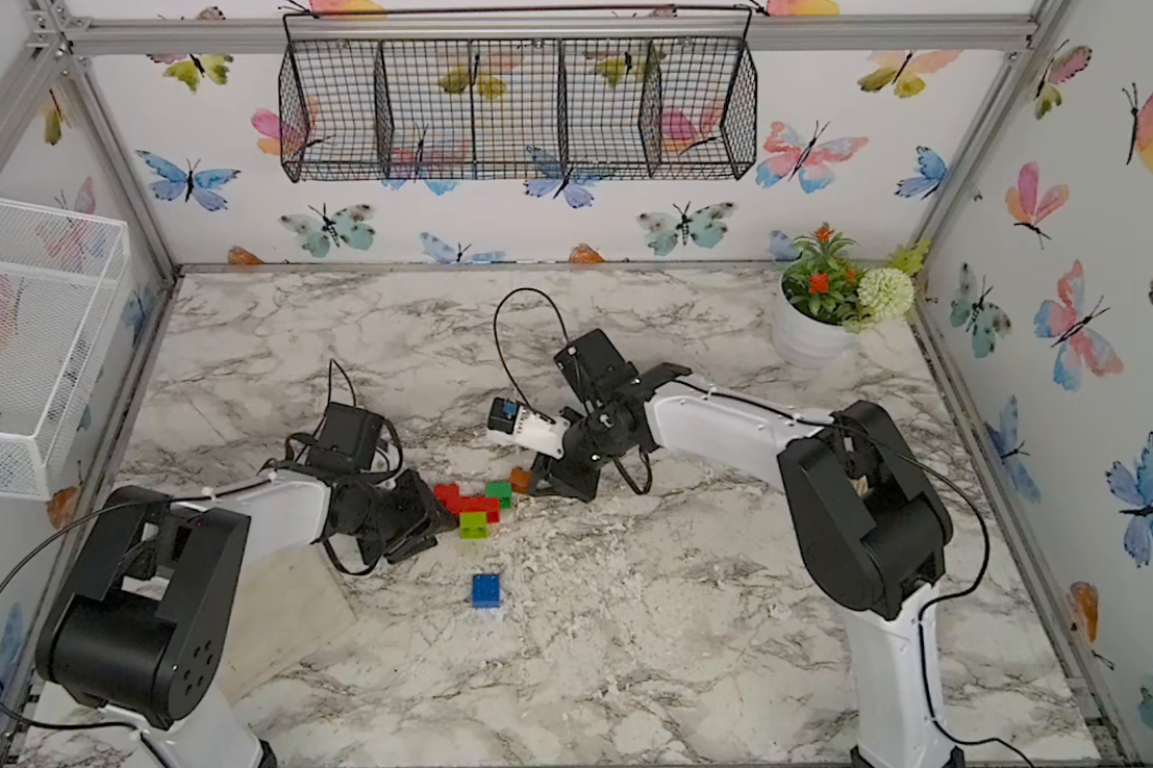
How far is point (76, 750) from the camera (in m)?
0.802
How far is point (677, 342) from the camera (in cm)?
114.4
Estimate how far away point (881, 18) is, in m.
0.958
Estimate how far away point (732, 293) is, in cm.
121.3
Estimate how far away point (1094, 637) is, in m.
0.901
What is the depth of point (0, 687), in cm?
87.4
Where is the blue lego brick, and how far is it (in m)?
(487, 588), 0.890 m
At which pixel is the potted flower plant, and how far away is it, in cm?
(823, 303), 100.7 cm
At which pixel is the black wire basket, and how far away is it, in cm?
(416, 91), 99.2 cm
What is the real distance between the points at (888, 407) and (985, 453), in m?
0.150
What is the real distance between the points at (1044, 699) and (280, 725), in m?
0.806
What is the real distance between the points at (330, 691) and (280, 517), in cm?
32.3
